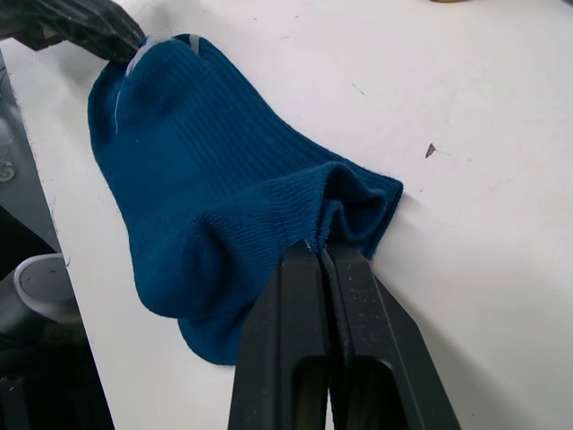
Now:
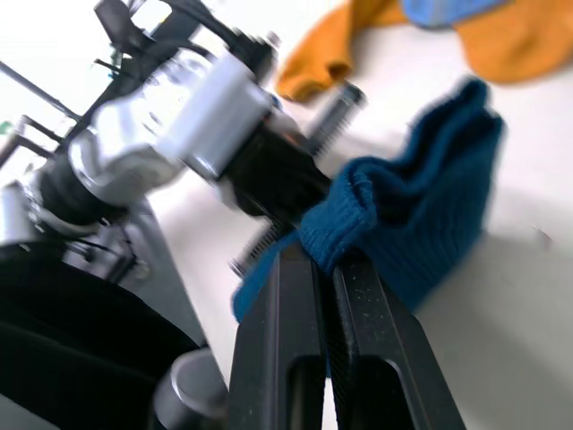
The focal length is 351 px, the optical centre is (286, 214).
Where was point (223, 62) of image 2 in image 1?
out of view
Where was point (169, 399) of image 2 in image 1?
[8, 300]
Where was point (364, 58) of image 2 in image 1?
out of view
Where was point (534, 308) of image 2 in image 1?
[407, 212]
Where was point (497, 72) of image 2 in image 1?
out of view
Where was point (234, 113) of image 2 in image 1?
out of view
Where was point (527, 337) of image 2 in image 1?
[395, 238]
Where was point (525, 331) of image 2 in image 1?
[394, 232]
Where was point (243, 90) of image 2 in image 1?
out of view
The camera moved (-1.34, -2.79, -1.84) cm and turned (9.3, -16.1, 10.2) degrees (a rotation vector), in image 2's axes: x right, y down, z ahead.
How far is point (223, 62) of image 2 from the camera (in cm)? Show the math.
Same point in image 1: out of view, so can't triangulate
Depth ≈ 13.2 cm
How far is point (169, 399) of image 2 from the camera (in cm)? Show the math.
Same point in image 1: (8, 300)
Lens distortion: too large to triangulate
Depth ≈ 37.3 cm
